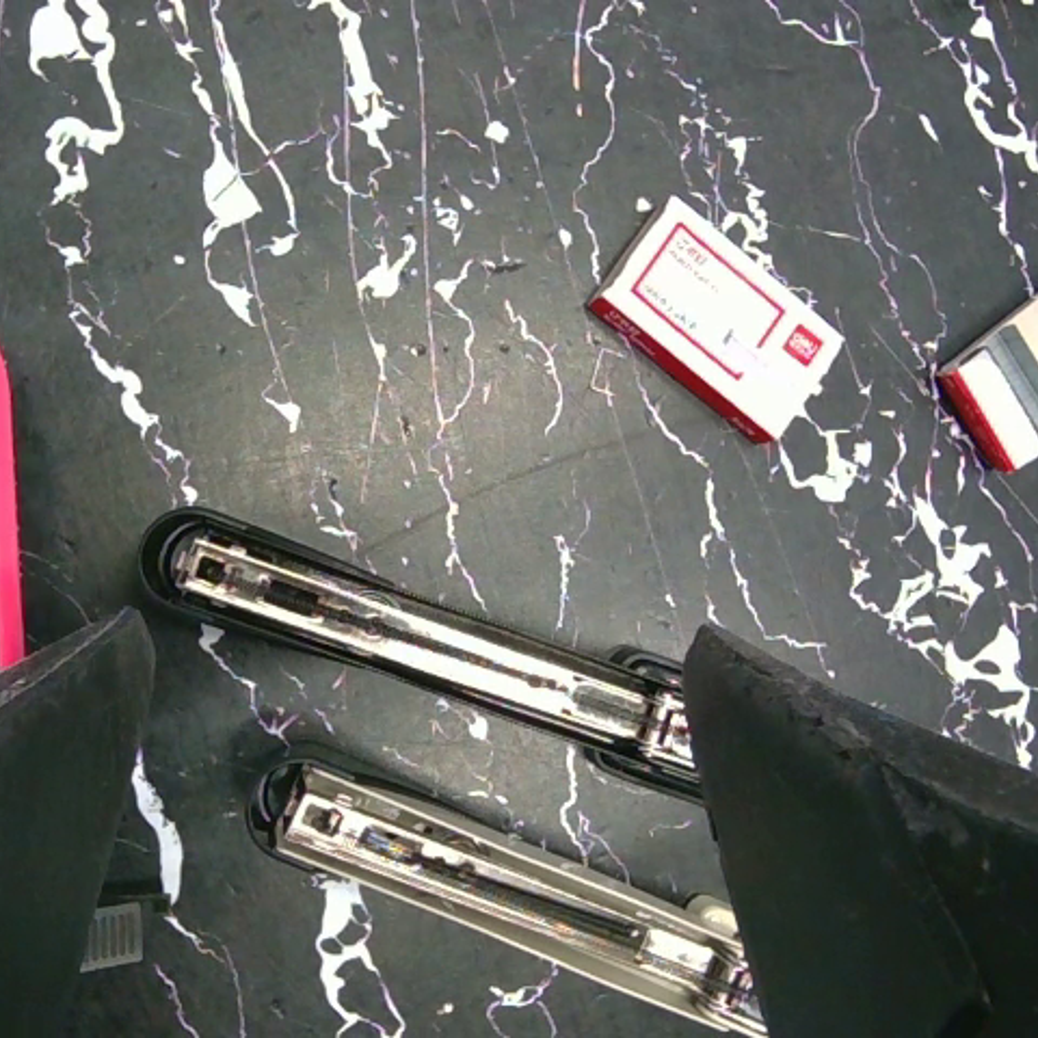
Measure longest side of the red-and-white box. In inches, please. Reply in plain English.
2.7 inches, roughly.
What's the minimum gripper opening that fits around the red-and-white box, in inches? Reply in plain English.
I'd estimate 1.6 inches.
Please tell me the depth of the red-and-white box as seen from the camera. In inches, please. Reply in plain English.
10.7 inches.
